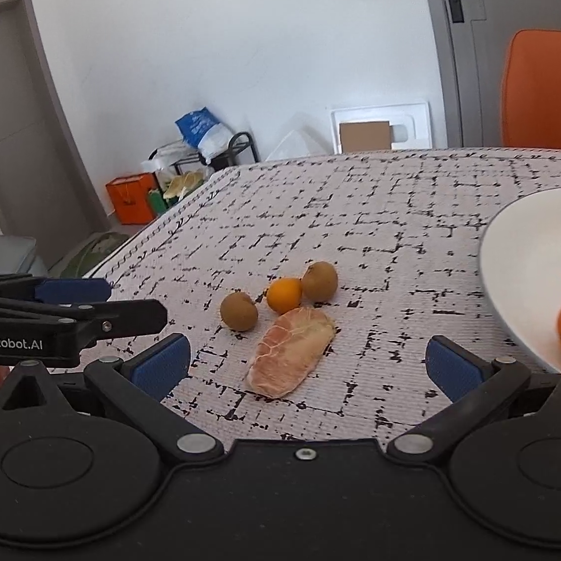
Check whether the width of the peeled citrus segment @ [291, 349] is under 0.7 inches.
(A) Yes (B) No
(B) No
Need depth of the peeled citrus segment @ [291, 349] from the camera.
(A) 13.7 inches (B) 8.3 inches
(B) 8.3 inches
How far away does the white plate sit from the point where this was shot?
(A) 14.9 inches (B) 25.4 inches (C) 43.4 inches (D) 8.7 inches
(D) 8.7 inches
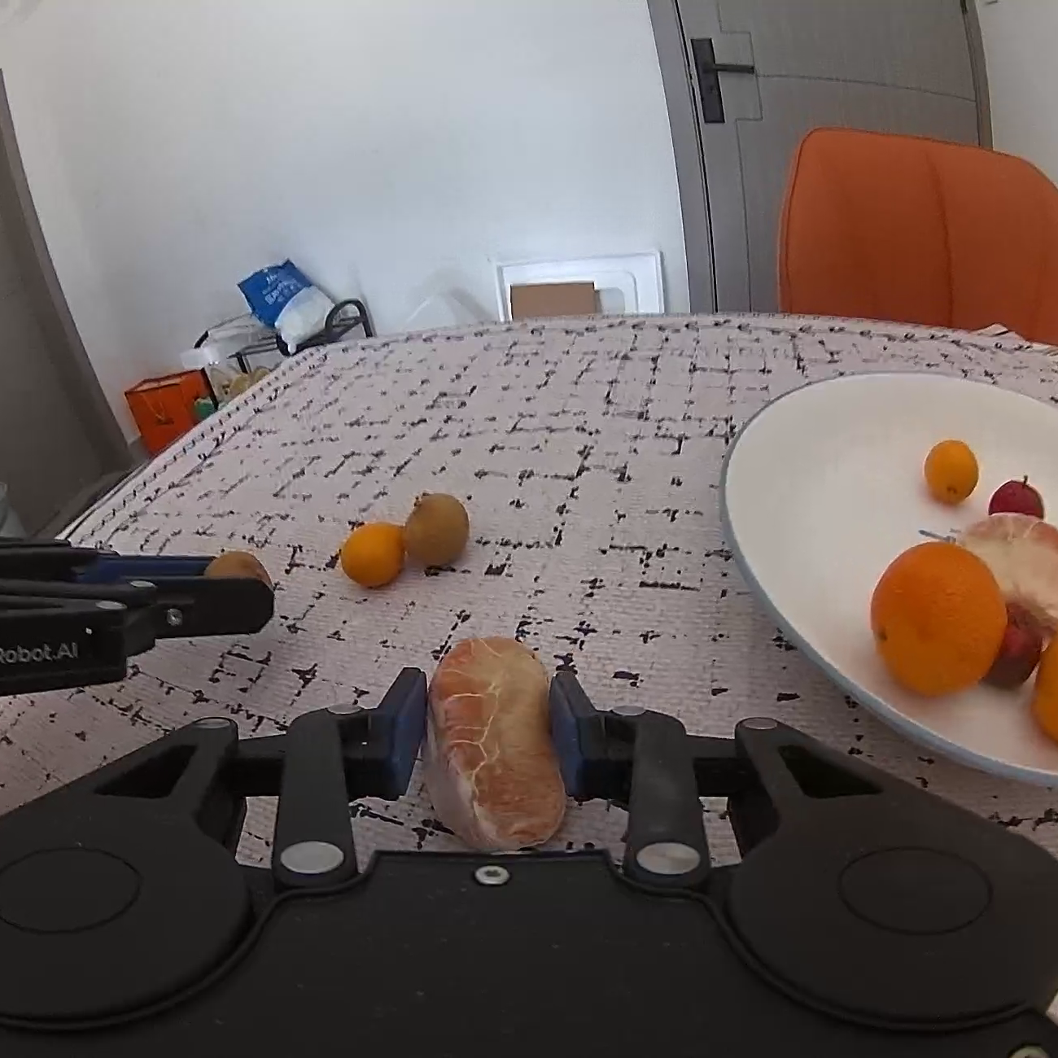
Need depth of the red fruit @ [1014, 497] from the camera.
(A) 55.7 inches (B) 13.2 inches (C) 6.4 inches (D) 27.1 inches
(C) 6.4 inches
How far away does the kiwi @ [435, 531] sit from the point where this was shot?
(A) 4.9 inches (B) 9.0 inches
(B) 9.0 inches
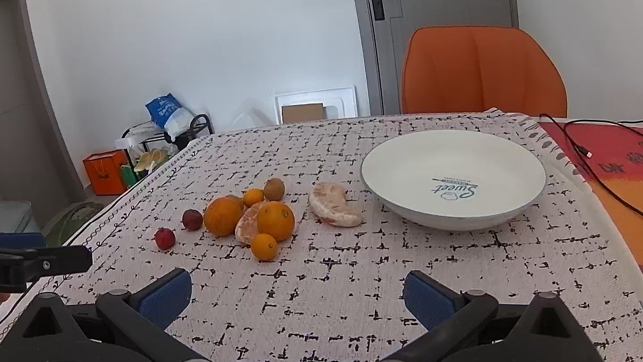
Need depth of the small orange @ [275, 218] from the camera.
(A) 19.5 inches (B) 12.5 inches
(B) 12.5 inches
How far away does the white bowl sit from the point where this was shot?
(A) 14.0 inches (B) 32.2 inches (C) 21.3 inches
(A) 14.0 inches
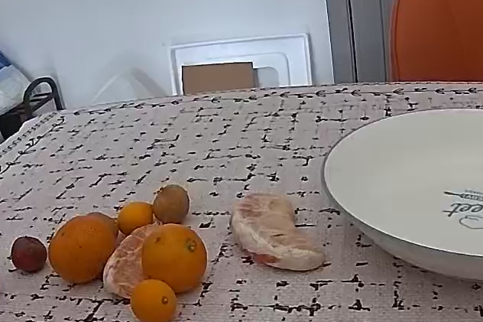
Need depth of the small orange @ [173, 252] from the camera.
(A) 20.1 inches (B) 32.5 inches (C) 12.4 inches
(C) 12.4 inches
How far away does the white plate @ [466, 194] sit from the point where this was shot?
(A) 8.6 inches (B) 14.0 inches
(B) 14.0 inches
